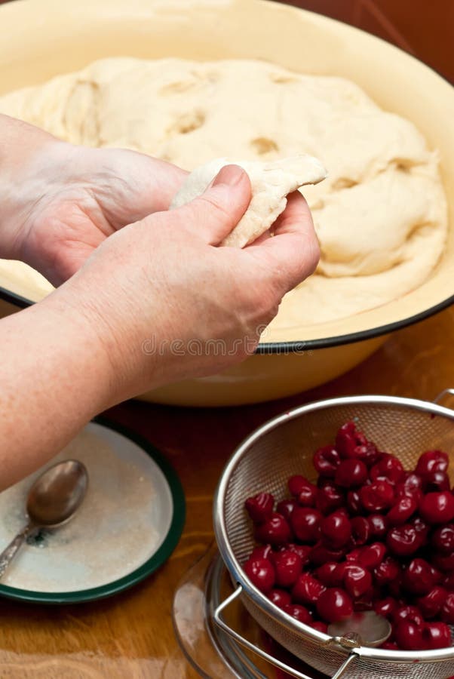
Q1. I'd like the distance from the camera to the piece of dough at (262,191). (in cm) Leave out the unit.
A1. 59.6

Q2. Camera-wise, pixel (158,360) or pixel (366,470), which is closer?
A2. pixel (158,360)

Q3. Does pixel (147,570) fall at a range of less than 40 cm from the camera? True or false?
A3. false

Q4. Checking: how far is pixel (98,290) from my camera right now? (in cm) Leave out the unit.
A4. 52.2

Q5. What distance separates the piece of dough at (262,191) from pixel (366,470)? (in cm) Leave out the unit.
A5. 16.9

Q6. How far is it from pixel (147,570) over to pixel (158,360)? (in cm) Leave out the unit.
A6. 16.9

